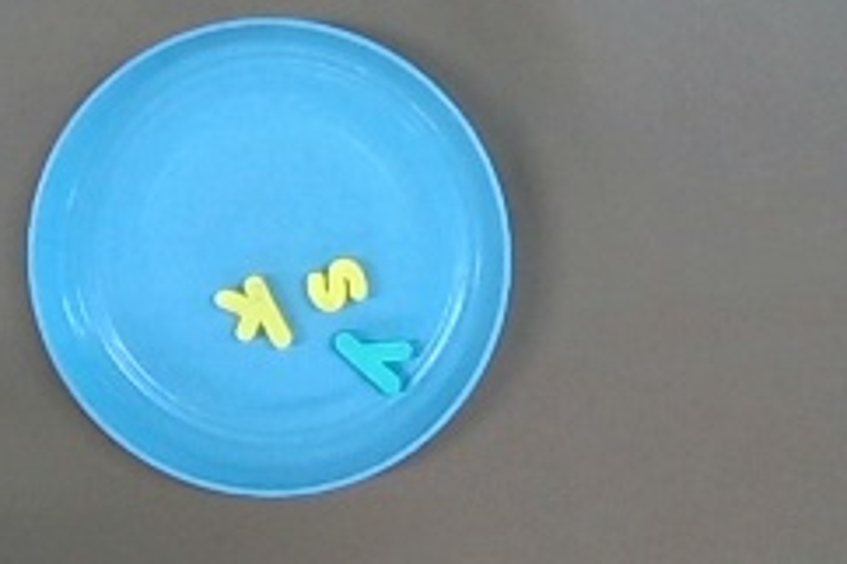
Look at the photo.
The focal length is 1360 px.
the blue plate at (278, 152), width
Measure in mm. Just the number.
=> 197
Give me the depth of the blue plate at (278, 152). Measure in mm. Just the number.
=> 569
